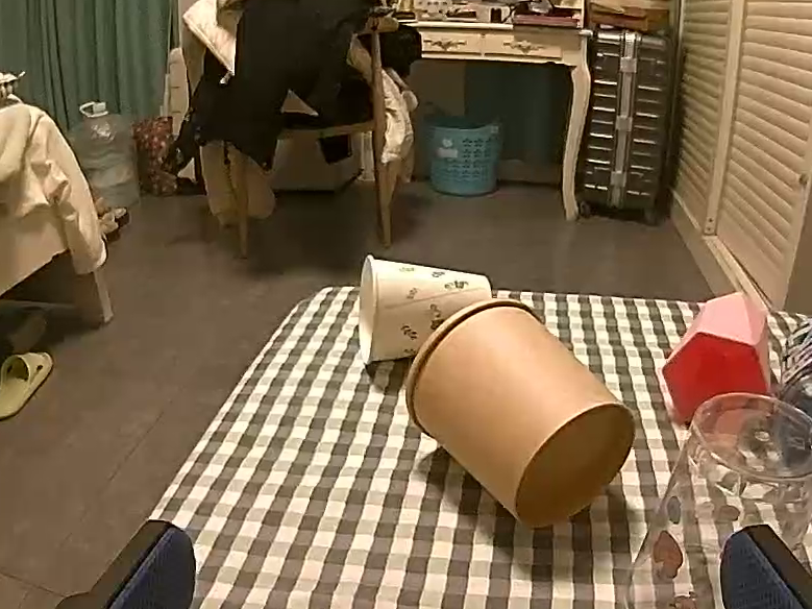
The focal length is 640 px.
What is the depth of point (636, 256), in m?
2.063
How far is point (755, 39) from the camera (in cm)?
151.4
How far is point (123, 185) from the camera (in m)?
2.397
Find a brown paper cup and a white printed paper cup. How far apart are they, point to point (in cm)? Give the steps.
Brown paper cup: at (518, 420), depth ≈ 27.9 cm
White printed paper cup: at (419, 306), depth ≈ 41.0 cm
Difference in the image plane ≈ 7.7 cm
Depth difference = 41.0 − 27.9 = 13.1 cm
Straight-line distance = √(difference in the image plane² + depth difference²) = √(7.7² + 13.1²) = 15.2 cm
